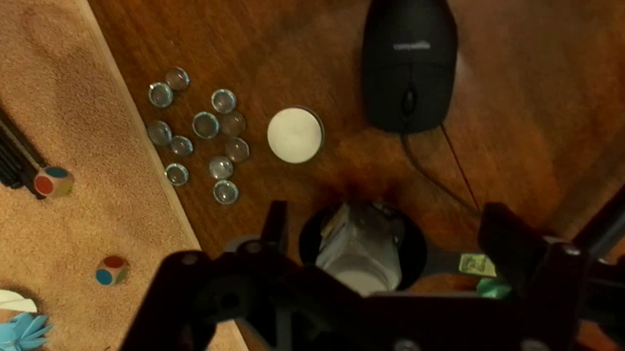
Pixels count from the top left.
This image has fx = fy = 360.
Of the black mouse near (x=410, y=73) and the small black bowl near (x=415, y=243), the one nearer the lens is the black mouse.
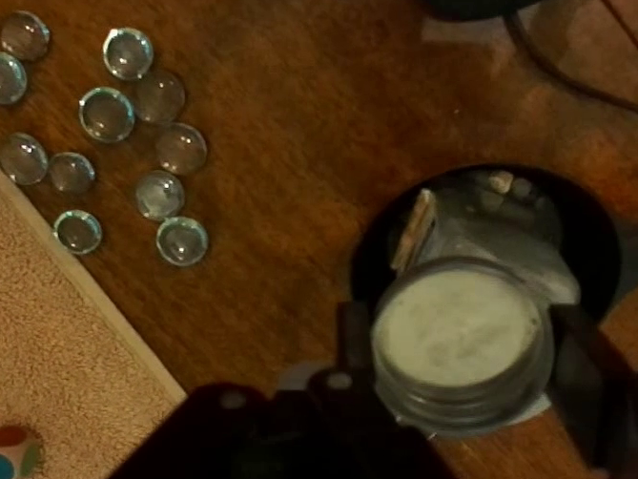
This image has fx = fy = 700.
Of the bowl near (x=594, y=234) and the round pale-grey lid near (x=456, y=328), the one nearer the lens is the round pale-grey lid.
